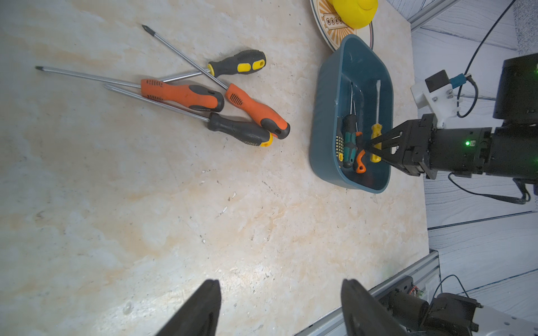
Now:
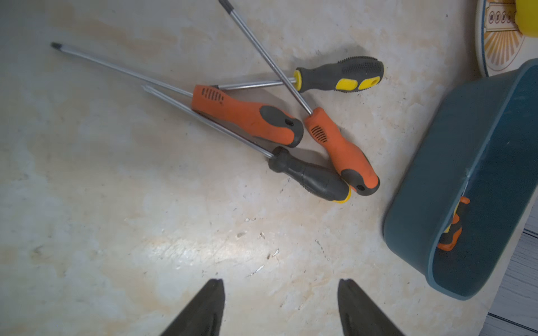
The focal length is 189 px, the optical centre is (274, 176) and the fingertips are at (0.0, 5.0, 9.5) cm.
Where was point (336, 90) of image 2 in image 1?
[239, 73]
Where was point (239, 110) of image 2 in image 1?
[175, 89]
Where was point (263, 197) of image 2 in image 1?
[211, 153]
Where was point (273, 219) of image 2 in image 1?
[224, 168]
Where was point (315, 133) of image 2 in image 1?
[233, 100]
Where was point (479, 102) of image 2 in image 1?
[332, 64]
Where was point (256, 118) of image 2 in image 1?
[187, 92]
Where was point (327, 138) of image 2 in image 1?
[242, 101]
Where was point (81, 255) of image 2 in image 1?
[77, 215]
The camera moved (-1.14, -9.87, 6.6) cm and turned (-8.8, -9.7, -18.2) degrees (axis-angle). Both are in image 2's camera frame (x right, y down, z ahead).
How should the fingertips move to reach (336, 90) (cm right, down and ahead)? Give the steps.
Same point in image 1: (239, 73)
Lens distortion: small, but non-square pixels can throw off triangulation
Depth by eye ≈ 16.9 cm
Right of the camera ≈ 5.6 cm
Down from the camera ≈ -7.2 cm
From the fingertips = (right, down, depth) - fingertips = (5.6, -7.2, 16.9) - (0.0, 5.0, 9.5) = (5.6, -12.2, 7.4) cm
Would closing now pinch that exact spot? no
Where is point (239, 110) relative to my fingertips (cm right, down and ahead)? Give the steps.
Same point in image 1: (175, 89)
Lens distortion: small
Without the rotation = (175, 89) rotated by (8.8, 9.7, 18.2) degrees = (242, 34)
Disparity in y = 34 - 110 = -76 px
Pixels from centre = 34 - 176 = -142 px
Depth = (focal length · move down - pixels from centre · move ahead) / disparity = (189 · (-9.87) - (-142) · 6.6) / (-76) = (-1865.43 - (-937.2)) / (-76) = -928.23 / (-76) = 12.2 cm
Right of the camera ≈ -2.2 cm
Down from the camera ≈ -4.0 cm
From the fingertips = (right, down, depth) - fingertips = (-2.2, -4.0, 12.2) - (0.0, 5.0, 9.5) = (-2.2, -9.0, 2.7) cm
Would closing now pinch that exact spot? no
